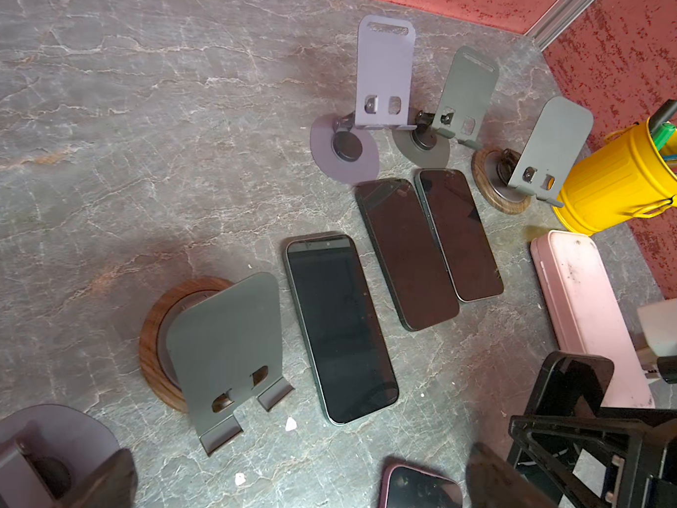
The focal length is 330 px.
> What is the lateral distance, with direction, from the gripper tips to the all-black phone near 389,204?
0.095 metres to the right
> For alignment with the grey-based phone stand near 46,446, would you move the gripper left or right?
Left
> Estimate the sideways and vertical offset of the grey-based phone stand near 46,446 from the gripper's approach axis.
0.151 metres to the left, 0.088 metres down
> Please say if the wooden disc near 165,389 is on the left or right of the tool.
Left
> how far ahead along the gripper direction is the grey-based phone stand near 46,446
0.076 metres
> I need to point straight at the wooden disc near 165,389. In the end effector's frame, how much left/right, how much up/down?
0.089 metres to the left, 0.076 metres down
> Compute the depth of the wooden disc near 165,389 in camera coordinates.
0.223 metres
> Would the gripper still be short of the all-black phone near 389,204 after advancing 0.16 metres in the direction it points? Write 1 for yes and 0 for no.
1
